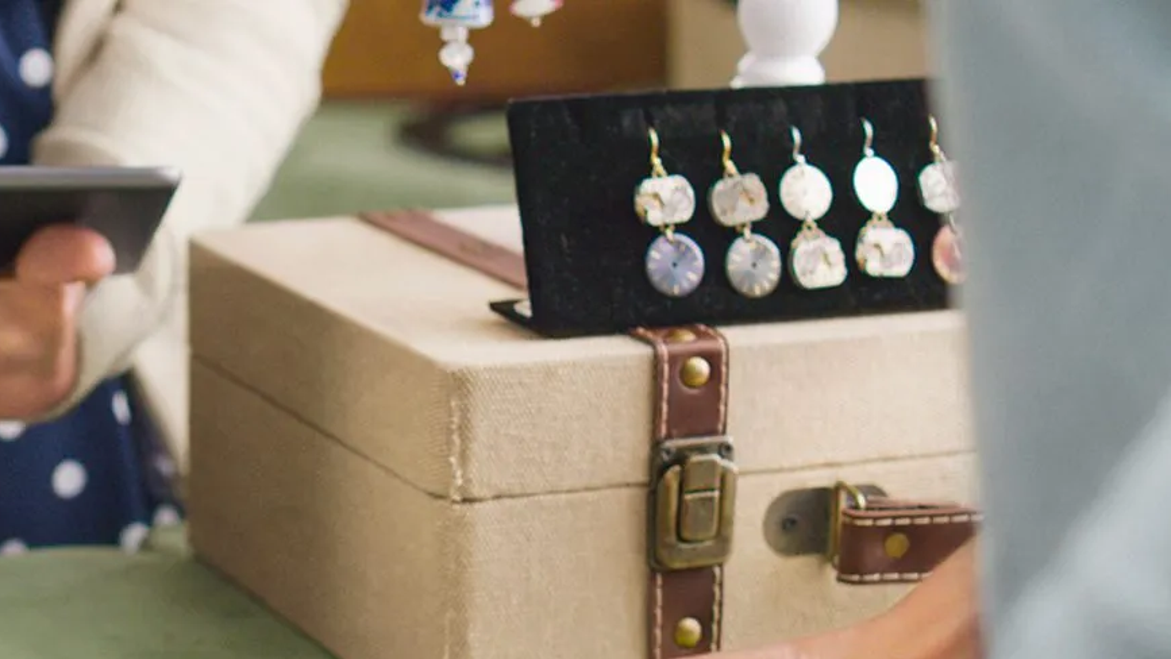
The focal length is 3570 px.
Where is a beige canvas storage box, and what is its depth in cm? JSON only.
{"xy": [550, 467], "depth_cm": 105.4}
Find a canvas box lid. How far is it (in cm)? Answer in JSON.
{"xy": [530, 390], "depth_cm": 104.5}
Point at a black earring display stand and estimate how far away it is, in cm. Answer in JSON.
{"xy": [692, 127], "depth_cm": 106.7}
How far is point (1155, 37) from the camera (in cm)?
64.5
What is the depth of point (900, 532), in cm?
107.4
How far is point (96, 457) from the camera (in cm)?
131.3
